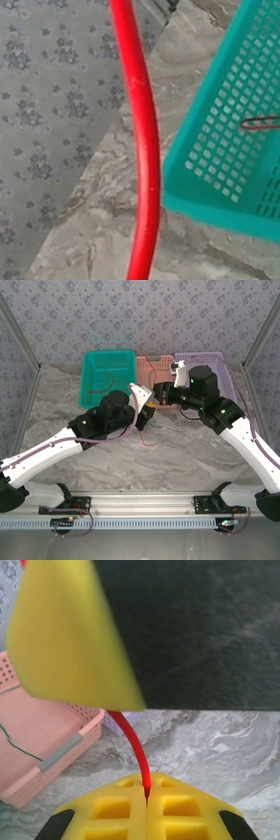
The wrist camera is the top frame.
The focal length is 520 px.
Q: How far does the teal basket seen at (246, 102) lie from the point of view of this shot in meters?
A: 0.562m
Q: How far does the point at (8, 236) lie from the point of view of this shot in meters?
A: 0.788m
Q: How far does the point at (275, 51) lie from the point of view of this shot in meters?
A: 0.587m
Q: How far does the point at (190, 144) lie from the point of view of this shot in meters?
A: 0.521m
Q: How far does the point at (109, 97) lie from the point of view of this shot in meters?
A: 0.885m
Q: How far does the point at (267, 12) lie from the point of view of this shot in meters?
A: 0.581m
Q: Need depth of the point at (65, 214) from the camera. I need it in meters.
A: 0.752m
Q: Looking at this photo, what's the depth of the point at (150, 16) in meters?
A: 0.918m
